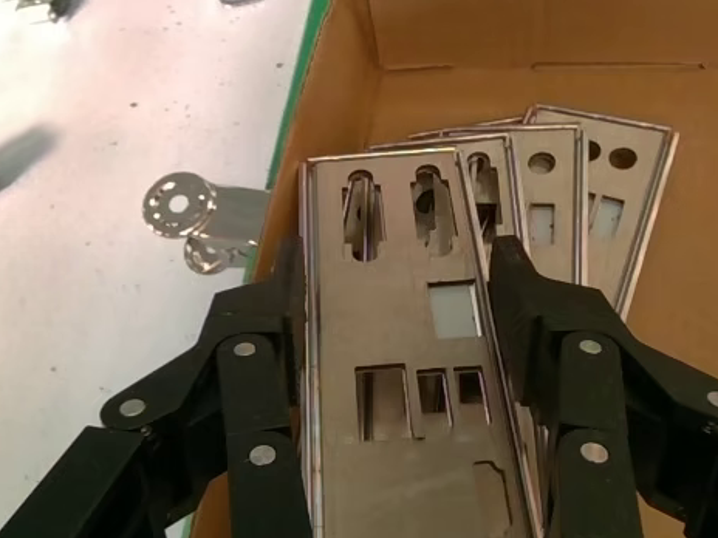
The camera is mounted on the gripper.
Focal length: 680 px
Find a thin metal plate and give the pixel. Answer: <412, 357>
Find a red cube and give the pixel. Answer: I can't see the red cube here.
